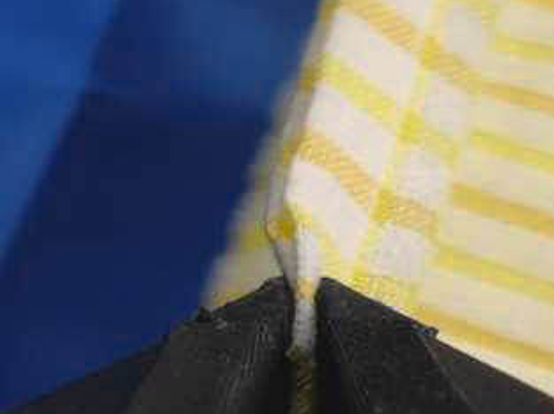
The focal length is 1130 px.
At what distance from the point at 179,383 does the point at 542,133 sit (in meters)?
0.155

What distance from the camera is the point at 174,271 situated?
0.230 meters

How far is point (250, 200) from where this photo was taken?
9.24 inches

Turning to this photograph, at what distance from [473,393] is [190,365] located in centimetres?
2.6

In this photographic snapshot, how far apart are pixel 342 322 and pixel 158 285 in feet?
0.351

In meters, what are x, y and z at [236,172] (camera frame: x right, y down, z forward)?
(-0.009, -0.007, 0.237)

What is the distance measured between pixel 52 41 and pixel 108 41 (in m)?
0.012

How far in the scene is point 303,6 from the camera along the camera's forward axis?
250 millimetres

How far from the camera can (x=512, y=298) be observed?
0.224 m

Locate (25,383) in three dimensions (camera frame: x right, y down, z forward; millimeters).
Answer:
(-50, 35, 223)

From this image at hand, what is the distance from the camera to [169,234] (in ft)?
0.763

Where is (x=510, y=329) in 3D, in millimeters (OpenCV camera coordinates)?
(46, 24, 221)

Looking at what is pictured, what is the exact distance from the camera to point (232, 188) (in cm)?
23.6

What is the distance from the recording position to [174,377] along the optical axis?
10.0 cm

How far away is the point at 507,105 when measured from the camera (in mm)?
238

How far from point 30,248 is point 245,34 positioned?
0.065 m

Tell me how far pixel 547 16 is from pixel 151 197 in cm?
9.4

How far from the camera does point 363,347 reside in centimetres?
11.4
